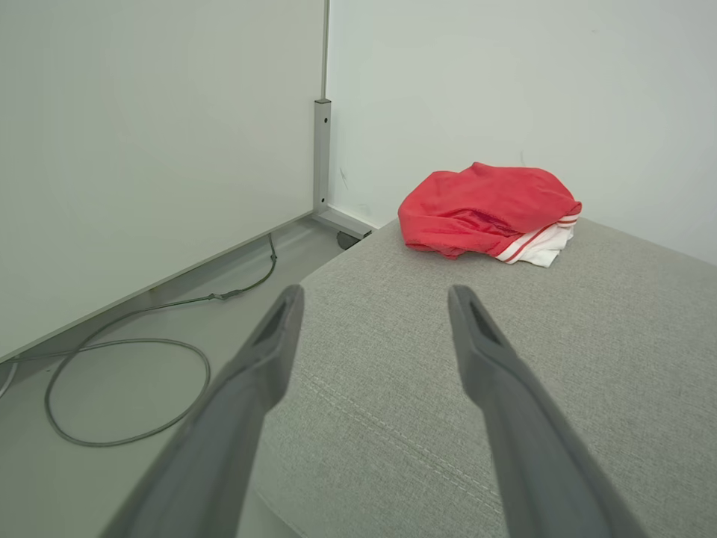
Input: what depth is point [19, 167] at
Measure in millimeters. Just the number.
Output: 482
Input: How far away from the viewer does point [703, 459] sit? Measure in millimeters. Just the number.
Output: 231
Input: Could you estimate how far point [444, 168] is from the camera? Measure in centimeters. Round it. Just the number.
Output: 79
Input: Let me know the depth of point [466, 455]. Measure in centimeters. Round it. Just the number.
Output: 25
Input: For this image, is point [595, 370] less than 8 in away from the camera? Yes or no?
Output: No.
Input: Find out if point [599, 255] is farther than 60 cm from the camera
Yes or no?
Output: No.
